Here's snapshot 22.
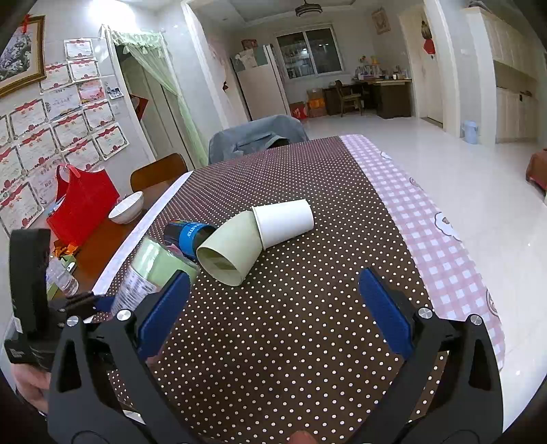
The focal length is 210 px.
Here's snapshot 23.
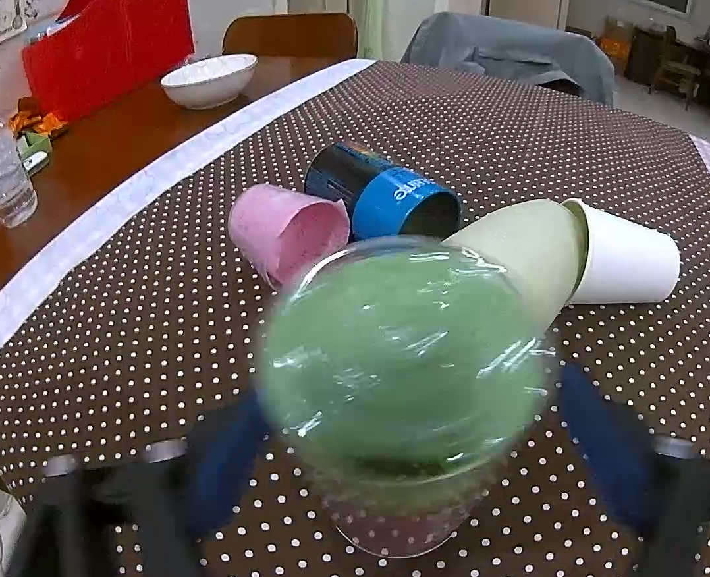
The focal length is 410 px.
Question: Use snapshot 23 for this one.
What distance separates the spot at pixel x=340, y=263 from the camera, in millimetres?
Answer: 104 millimetres.

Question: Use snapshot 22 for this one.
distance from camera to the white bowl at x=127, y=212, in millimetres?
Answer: 596 millimetres.

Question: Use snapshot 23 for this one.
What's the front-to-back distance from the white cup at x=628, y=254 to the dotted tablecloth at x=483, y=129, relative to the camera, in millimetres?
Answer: 245 millimetres.

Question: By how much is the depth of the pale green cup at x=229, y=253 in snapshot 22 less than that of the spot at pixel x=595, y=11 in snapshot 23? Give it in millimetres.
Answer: 2978 millimetres.

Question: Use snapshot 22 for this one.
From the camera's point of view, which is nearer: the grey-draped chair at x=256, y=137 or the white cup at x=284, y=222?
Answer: The white cup.

